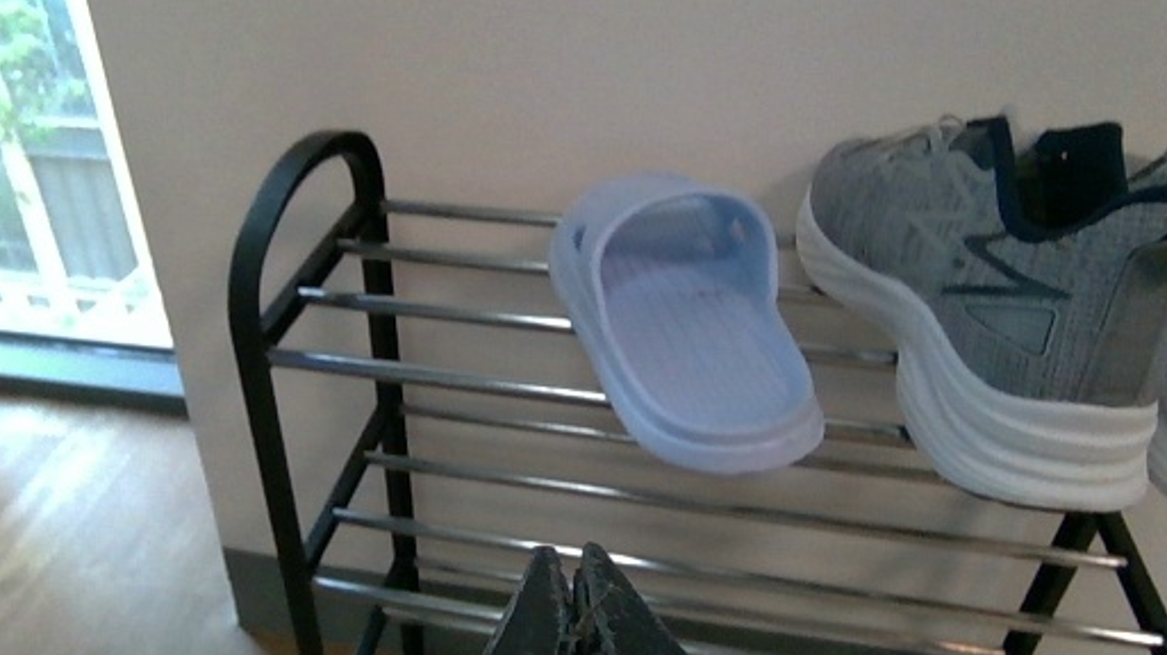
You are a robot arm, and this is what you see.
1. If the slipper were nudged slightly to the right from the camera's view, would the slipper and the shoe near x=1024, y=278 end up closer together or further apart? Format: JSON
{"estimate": "closer together"}
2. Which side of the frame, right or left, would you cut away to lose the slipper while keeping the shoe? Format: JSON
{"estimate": "left"}
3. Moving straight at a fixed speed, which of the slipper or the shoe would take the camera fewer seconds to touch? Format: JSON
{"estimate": "the shoe"}
